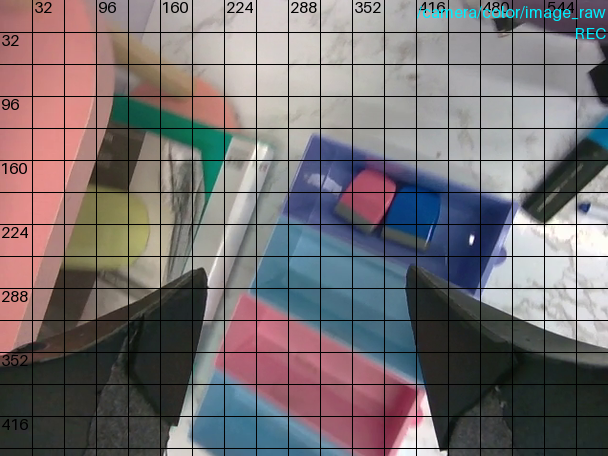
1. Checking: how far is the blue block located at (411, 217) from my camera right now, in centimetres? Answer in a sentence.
It's roughly 32.7 cm from the lens.
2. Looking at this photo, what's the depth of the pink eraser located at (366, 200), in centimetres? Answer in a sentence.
The pink eraser located at (366, 200) sits about 34.2 cm away.
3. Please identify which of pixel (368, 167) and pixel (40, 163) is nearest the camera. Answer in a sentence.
Pixel (40, 163) is closer to the camera.
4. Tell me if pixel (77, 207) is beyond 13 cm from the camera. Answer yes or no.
yes
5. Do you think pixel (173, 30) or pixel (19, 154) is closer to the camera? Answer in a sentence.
Pixel (19, 154) is nearer the lens.
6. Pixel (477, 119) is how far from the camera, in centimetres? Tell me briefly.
Looks like 33.8 cm.
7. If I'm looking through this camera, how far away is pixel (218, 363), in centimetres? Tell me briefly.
Around 33.1 cm.
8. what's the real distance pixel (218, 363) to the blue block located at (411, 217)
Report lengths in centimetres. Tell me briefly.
Close to 21.4 cm.
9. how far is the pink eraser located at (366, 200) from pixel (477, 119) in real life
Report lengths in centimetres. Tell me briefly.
roughly 12.6 cm
